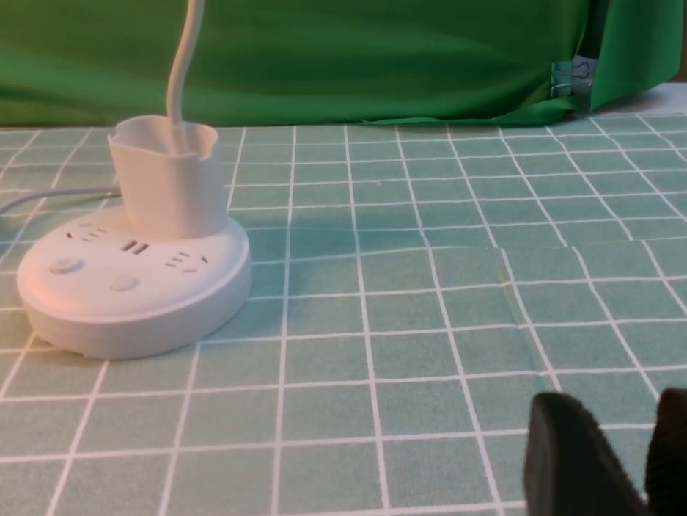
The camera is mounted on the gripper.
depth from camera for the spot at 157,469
305 millimetres

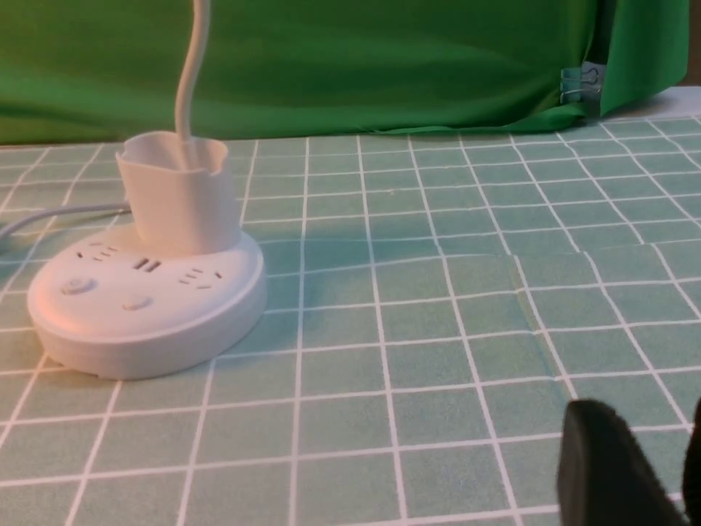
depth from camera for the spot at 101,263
409 millimetres

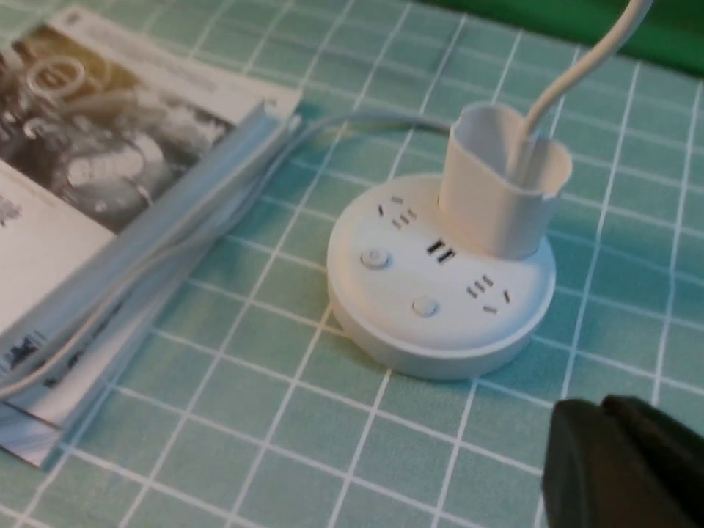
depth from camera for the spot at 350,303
371 millimetres

